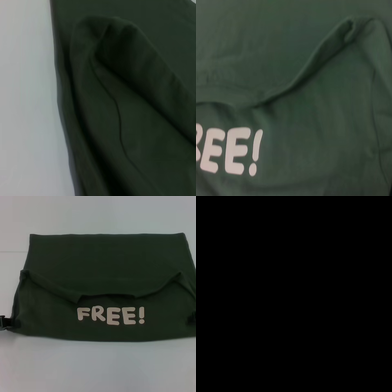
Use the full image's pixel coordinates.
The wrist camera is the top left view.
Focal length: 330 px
[request] From the camera, how far is the shirt at pixel (x=166, y=129)?
[reply] 0.299 m
[request] Camera-to-surface at (x=107, y=132) range?
[reply] 0.240 m
[request] distance the shirt at pixel (x=166, y=129) and the surface at (x=65, y=166)
[reply] 0.124 m
[request] Which of the surface at (x=48, y=1) and the surface at (x=61, y=105) is at the front, depth-wise?
[reply] The surface at (x=61, y=105)
[request] Quick one: the surface at (x=65, y=166) nearer the lens than the surface at (x=161, y=174)? Reply YES or NO.
[reply] YES
[request] Give the depth of the surface at (x=74, y=154) relative to the camera.
[reply] 0.216 m
[request] Is the surface at (x=52, y=187) out past 0.5 m from the camera? Reply YES or NO.
[reply] NO
